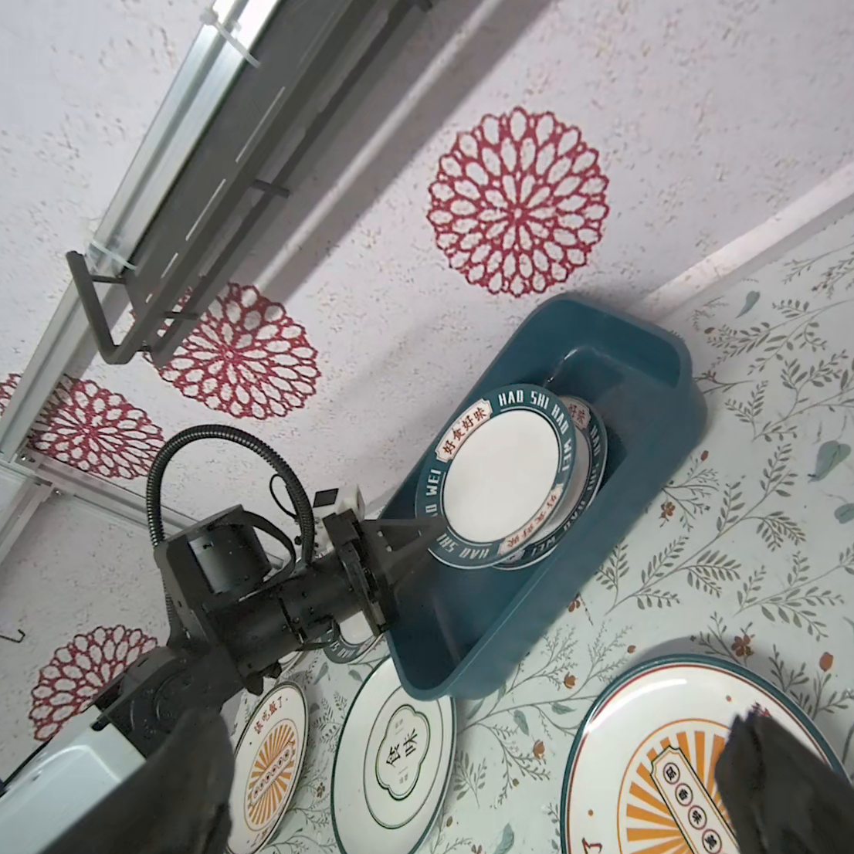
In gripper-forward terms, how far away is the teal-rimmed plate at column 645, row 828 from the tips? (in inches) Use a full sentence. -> Along where the gripper points, the separation between its tips and the teal-rimmed plate at column 645, row 828 is 5.0in.
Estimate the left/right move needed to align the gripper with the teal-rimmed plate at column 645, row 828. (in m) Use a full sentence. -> Measured sideways from the fingers, the position of the teal-rimmed plate at column 645, row 828 is 0.101m right.
